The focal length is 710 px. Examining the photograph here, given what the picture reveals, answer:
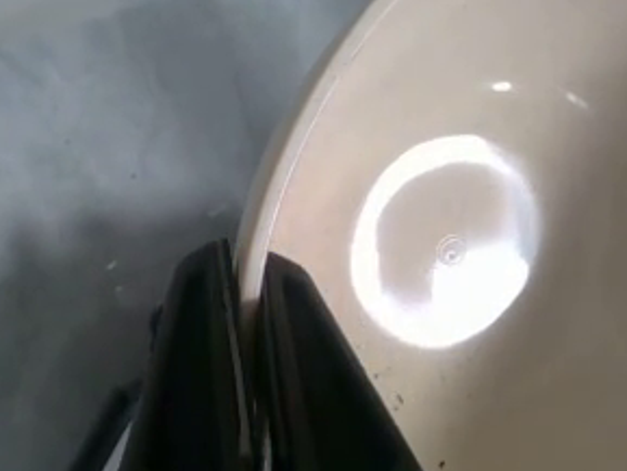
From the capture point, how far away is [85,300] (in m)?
0.64

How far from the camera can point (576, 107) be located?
0.545 ft

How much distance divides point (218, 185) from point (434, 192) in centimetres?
53.4

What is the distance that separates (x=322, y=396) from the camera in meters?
0.08

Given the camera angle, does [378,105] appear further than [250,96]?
No

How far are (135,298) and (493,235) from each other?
533 mm

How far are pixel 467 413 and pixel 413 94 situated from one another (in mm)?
74

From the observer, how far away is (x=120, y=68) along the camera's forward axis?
646mm

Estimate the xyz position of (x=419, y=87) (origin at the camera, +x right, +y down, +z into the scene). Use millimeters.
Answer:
(20, -29, 148)

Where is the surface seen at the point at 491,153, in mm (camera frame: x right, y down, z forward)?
(38, -18, 168)

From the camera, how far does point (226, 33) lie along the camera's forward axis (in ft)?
2.24

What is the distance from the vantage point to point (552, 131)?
16.8 centimetres

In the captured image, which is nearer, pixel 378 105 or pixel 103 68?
pixel 378 105

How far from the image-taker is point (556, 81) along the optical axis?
161 millimetres

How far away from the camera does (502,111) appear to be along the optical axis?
163mm

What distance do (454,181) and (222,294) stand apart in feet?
0.28

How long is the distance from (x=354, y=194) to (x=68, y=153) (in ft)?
1.75

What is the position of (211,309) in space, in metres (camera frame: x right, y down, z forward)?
(-0.014, 0.010, 0.095)

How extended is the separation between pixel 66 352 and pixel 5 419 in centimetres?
8.7

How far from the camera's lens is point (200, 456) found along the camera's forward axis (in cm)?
7.5

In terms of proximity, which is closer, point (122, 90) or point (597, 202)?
point (597, 202)
